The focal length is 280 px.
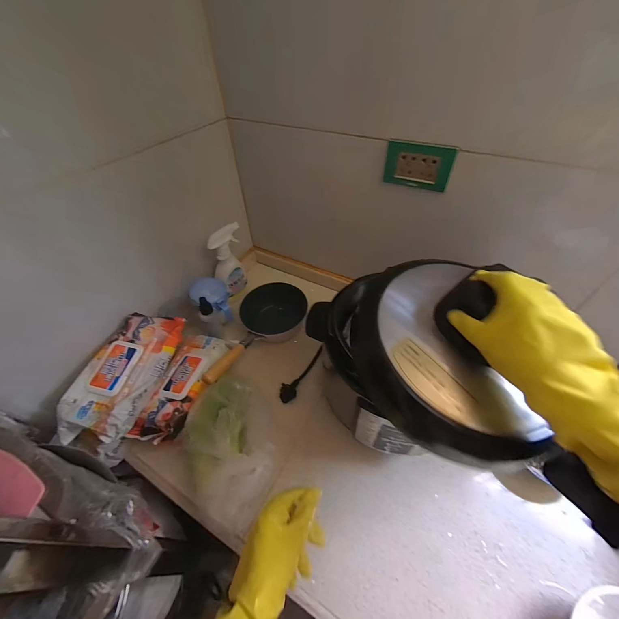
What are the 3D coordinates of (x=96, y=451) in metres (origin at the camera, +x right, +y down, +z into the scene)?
(-0.365, 0.243, 0.475)

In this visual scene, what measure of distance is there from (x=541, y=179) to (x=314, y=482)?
832mm

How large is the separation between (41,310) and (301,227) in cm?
71.0

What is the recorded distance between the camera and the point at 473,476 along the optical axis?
1.570 feet

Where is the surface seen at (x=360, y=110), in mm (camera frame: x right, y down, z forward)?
(156, -611, 852)

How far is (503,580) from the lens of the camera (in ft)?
1.314

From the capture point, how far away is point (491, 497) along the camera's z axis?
45.9 centimetres

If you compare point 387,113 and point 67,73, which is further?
point 387,113

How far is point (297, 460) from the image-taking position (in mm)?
515

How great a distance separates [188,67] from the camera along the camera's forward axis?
1.999 ft

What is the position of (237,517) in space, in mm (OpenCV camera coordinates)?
(-118, 340, 452)

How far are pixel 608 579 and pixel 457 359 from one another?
17.27 inches

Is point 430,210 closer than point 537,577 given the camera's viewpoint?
No

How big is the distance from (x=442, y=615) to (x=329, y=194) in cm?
94.5

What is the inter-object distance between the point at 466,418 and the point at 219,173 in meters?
0.731

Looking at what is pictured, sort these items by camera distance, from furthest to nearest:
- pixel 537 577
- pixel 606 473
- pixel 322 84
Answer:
1. pixel 322 84
2. pixel 537 577
3. pixel 606 473

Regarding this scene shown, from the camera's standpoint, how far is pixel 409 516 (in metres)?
0.452

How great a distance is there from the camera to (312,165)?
0.848 meters

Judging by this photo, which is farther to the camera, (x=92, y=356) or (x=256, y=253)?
(x=256, y=253)

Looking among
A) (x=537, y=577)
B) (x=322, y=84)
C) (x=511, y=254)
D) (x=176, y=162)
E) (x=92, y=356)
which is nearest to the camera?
(x=537, y=577)

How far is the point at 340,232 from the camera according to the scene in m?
0.928

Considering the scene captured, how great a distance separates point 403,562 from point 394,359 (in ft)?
1.168

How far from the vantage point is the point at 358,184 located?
877 mm
